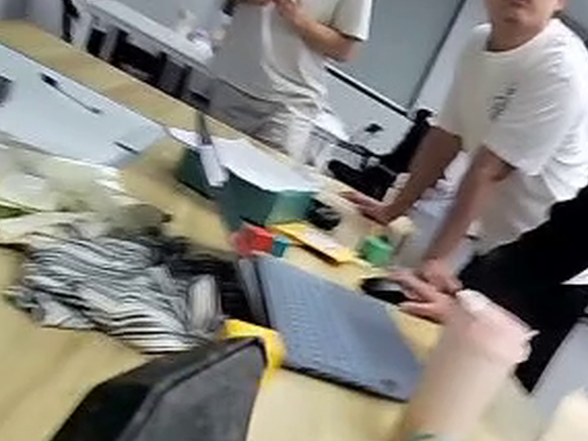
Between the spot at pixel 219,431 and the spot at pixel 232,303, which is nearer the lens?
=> The spot at pixel 219,431
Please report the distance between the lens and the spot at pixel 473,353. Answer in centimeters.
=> About 54.6 cm
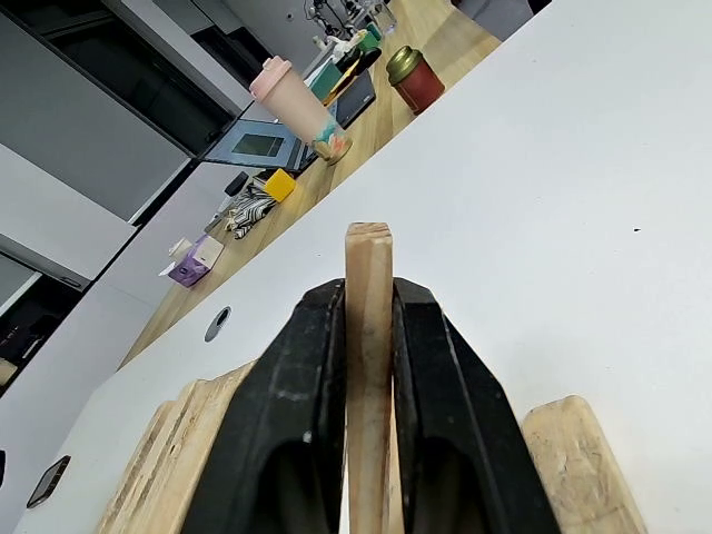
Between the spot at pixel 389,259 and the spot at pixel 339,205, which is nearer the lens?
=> The spot at pixel 389,259
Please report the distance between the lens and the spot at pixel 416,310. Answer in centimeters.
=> About 7.8 cm
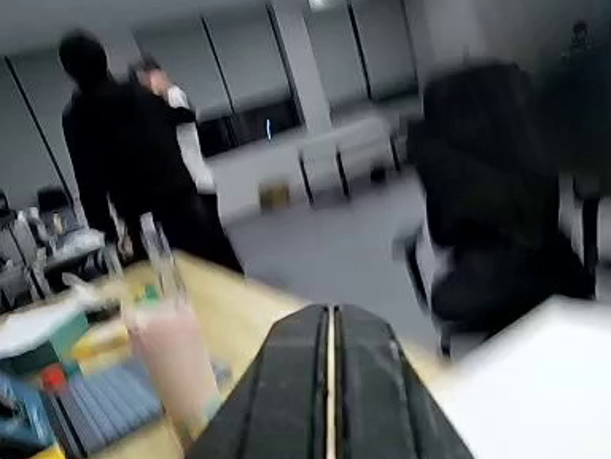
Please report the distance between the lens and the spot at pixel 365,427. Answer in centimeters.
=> About 6.1 cm
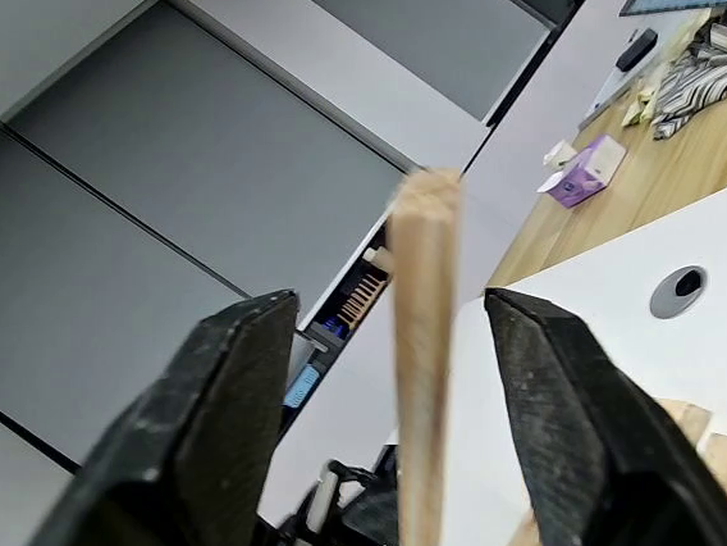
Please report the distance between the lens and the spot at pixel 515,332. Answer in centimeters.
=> About 8.4 cm
